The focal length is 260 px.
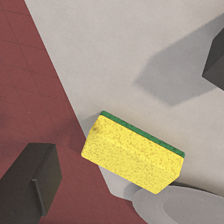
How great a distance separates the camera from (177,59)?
0.694 feet

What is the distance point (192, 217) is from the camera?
16.90 inches

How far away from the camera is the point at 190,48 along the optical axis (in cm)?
19.7

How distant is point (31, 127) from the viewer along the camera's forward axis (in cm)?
43.8
